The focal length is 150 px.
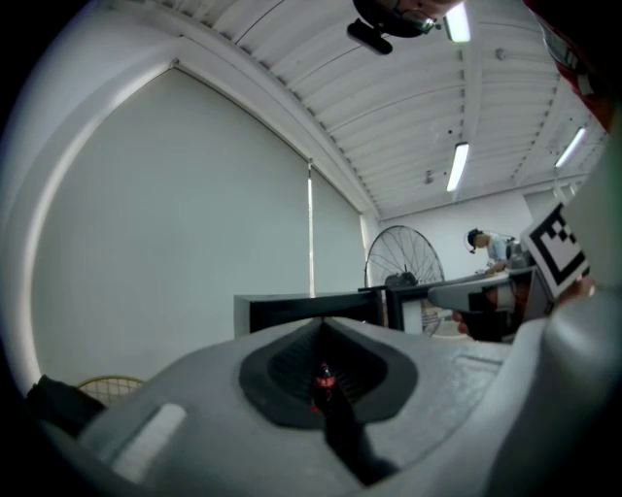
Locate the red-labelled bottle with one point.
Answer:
[324,381]

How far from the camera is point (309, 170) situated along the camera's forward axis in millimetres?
1678

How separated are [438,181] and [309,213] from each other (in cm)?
285.6

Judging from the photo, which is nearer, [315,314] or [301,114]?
[315,314]

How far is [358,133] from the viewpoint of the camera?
5.217ft

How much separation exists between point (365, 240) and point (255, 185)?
2.411 meters

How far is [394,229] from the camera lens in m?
0.878

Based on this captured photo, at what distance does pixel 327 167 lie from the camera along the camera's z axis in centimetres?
183.3

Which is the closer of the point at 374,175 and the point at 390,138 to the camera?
the point at 390,138

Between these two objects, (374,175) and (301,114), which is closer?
(301,114)

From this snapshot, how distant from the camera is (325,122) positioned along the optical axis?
1467 millimetres

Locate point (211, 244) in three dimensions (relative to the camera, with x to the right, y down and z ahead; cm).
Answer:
(-56.3, -1.2, 70.1)

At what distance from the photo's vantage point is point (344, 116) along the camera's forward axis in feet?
4.532

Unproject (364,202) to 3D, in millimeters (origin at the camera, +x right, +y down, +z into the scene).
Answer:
(1013, -886, 2777)

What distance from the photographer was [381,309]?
403 millimetres

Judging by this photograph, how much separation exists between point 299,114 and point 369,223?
7.822 ft

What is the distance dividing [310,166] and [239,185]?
1117 mm

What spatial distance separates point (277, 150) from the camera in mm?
1265
